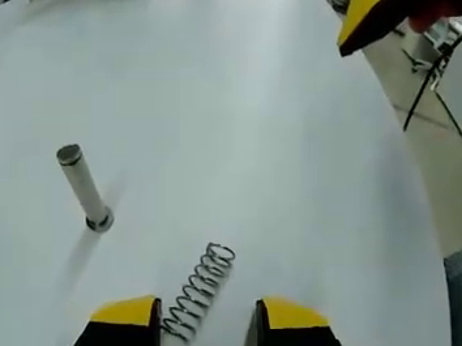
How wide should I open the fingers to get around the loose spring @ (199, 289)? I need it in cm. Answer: 1.7 centimeters
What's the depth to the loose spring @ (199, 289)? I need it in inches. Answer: 5.2 inches
